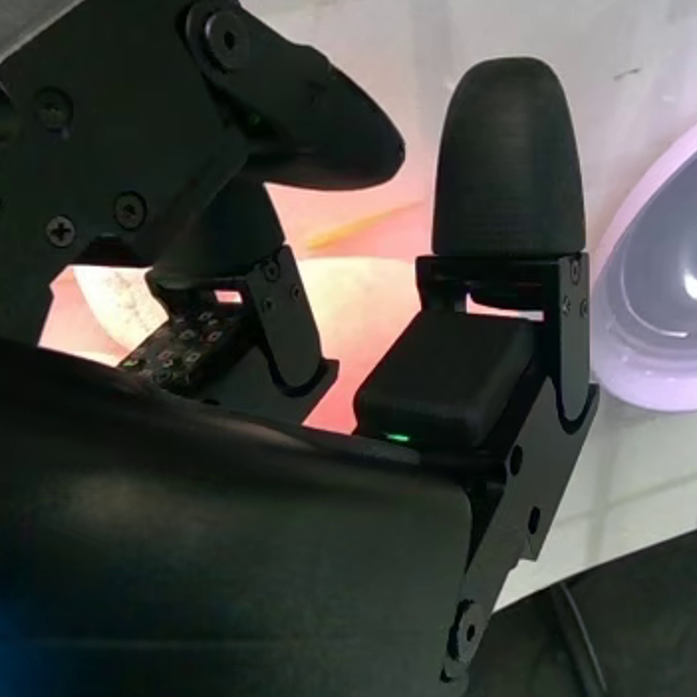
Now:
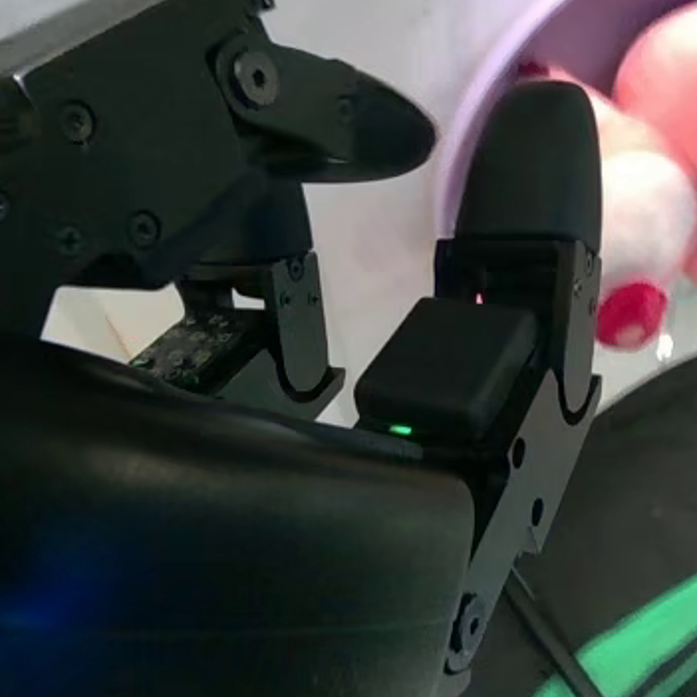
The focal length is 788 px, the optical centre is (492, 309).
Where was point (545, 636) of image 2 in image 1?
out of view
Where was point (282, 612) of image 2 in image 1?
on the gripper
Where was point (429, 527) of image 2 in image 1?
on the gripper
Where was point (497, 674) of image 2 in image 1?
out of view
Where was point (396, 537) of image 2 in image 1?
on the gripper
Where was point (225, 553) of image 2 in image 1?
on the gripper
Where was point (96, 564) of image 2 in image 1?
on the gripper
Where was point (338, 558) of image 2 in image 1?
on the gripper
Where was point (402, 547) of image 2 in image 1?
on the gripper
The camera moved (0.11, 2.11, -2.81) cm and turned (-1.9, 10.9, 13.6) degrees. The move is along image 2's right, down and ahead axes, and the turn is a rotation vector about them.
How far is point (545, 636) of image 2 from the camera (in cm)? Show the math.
In image 1: out of view, so can't triangulate
Depth by eye ≈ 75.9 cm
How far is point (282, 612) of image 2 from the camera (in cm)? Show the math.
In image 1: it moves with the camera, so can't triangulate
Depth by eye ≈ 6.8 cm
